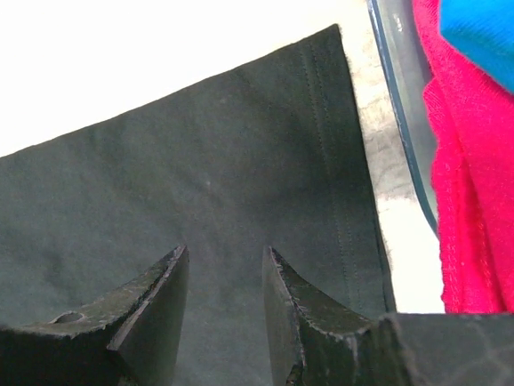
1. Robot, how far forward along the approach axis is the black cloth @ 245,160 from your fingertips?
I'd say 5.8 centimetres.
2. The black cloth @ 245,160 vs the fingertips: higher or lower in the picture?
In the picture, the black cloth @ 245,160 appears higher than the fingertips.
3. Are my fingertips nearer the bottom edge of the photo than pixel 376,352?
No.
